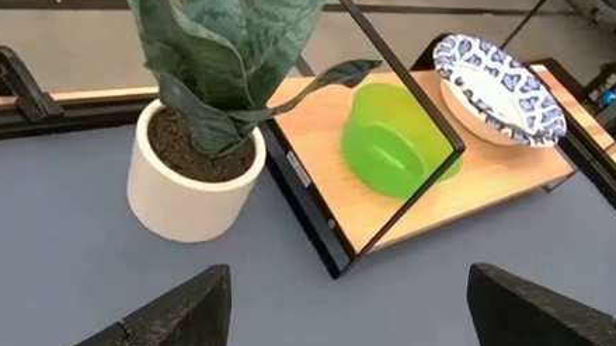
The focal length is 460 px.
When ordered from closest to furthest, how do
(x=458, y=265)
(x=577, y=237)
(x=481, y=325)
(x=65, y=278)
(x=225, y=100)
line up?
(x=481, y=325) < (x=225, y=100) < (x=65, y=278) < (x=458, y=265) < (x=577, y=237)

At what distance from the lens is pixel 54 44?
165.8 cm

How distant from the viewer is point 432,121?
0.931 ft

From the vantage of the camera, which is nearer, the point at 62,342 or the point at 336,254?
the point at 62,342

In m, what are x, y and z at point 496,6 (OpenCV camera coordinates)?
(1.730, -1.529, 4.271)

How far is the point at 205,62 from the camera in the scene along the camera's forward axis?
237mm

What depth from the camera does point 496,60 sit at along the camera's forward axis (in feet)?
2.31

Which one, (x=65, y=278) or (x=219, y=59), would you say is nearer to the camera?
(x=219, y=59)

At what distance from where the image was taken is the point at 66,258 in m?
0.32

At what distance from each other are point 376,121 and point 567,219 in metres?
0.41

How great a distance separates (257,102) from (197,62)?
0.237 feet

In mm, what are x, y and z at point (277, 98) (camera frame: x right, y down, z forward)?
(-30, -73, 458)

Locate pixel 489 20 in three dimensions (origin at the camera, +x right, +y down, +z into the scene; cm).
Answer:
(155.9, -131.1, 399.5)

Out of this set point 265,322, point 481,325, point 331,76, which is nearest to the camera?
point 481,325

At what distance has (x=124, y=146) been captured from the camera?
40.2 centimetres

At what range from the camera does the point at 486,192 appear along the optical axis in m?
0.52

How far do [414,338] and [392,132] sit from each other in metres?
0.19

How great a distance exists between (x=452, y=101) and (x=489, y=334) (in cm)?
50.6

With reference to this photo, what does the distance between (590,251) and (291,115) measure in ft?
1.51

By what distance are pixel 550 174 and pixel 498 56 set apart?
0.20 meters

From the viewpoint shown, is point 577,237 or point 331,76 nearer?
point 331,76

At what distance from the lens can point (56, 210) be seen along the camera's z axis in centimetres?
34.0

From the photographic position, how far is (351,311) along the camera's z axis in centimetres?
39.1
